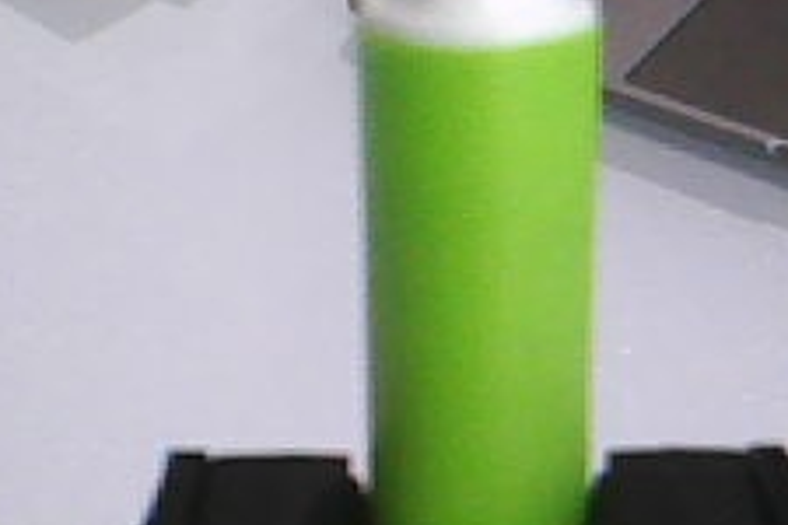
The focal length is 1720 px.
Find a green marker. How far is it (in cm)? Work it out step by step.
Position in the image: (481, 43)
Endpoints: (372, 456), (590, 456)
Apparent span = 590 - 372 = 218 px
Physical span ≈ 1.3 cm
Distance = focal length · physical span / apparent span = 1720 · 1.3 / 218 = 10.3 cm
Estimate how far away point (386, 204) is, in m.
0.099
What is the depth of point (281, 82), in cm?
43.7
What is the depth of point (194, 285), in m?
0.374
